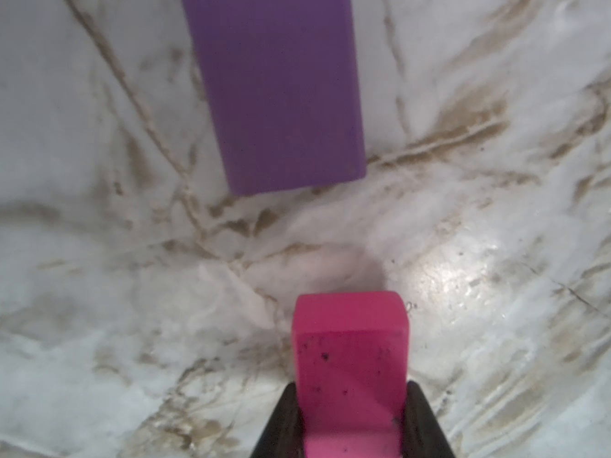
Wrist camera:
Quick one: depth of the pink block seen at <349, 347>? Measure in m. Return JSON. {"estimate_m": 0.075}
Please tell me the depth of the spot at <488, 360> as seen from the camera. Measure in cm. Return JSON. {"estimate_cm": 9.7}
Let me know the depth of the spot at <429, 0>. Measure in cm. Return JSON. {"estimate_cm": 6.3}
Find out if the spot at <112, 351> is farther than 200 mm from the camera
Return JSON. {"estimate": false}
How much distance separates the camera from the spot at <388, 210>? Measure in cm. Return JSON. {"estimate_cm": 8.1}
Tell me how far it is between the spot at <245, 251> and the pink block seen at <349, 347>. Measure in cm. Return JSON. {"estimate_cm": 3.7}
